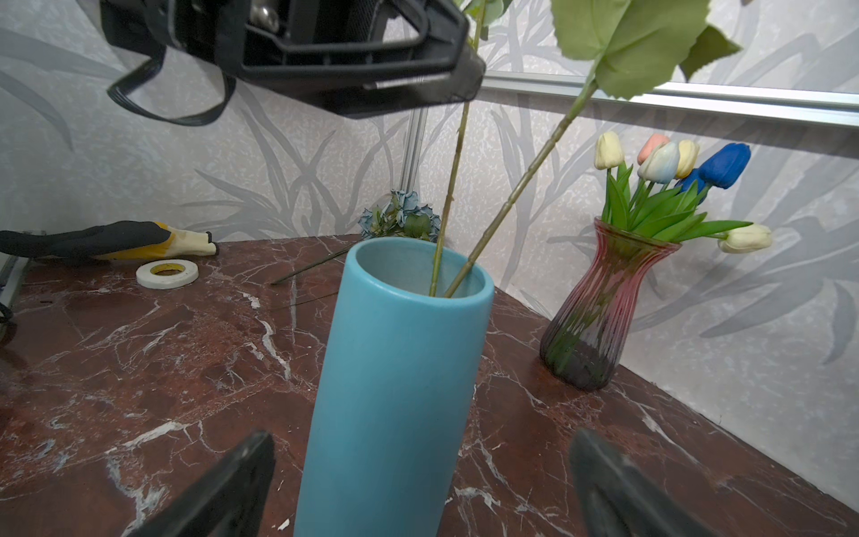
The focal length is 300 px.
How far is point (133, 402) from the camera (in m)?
0.28
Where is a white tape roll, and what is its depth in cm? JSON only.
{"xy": [153, 280], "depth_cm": 43.3}
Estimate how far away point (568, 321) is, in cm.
44.0
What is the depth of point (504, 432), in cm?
34.3
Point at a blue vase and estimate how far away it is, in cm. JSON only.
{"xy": [404, 351], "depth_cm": 11.8}
